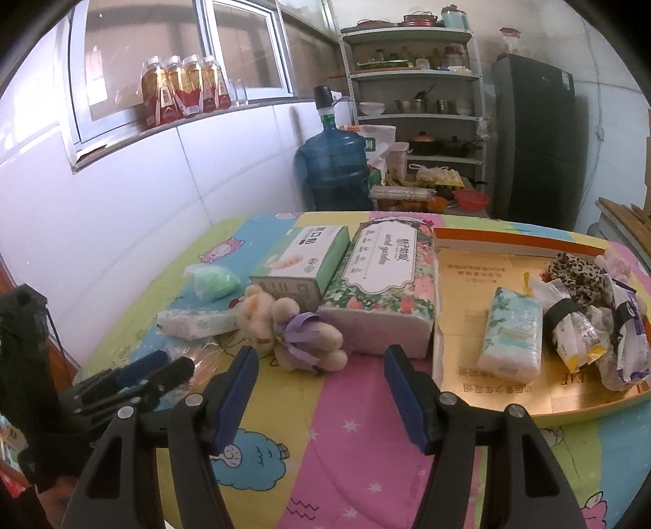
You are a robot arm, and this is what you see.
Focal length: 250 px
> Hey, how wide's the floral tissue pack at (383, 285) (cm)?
Something like 8.0cm.
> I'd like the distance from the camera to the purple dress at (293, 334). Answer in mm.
I'd estimate 172mm.
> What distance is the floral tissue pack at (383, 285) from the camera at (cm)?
It's about 17.9cm away.
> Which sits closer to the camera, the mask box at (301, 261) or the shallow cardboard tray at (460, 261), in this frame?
The mask box is closest.
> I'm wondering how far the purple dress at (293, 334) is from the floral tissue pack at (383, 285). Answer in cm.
Roughly 7.3cm.
